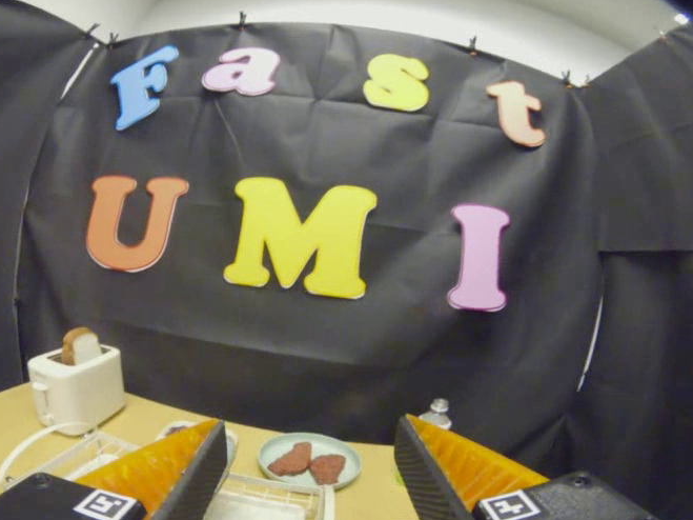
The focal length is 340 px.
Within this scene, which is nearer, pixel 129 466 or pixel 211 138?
pixel 129 466

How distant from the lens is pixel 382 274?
0.830m

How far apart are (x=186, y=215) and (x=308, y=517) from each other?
81.7 centimetres

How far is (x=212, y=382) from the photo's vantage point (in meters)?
0.772

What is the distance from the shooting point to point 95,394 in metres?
0.480

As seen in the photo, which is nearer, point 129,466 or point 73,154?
point 129,466

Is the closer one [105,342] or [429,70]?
[105,342]

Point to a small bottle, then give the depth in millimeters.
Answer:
(437, 415), 516 millimeters

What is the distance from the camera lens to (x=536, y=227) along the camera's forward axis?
840 mm

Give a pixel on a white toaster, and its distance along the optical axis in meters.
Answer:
[77, 387], 0.426 meters

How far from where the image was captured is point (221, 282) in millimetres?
801

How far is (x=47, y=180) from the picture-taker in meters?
0.717

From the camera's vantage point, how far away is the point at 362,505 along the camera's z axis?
0.416 meters

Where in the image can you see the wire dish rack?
(54, 451)

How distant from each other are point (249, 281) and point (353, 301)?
262 millimetres

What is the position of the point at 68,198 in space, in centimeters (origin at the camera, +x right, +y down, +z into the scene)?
(-81.8, -24.2, 74.5)

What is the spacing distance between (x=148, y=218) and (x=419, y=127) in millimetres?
785

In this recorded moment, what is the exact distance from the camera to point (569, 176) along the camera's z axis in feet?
2.765

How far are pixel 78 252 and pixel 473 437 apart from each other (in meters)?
1.302

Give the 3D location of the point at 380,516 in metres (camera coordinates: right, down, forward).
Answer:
(0.068, 0.464, 0.388)
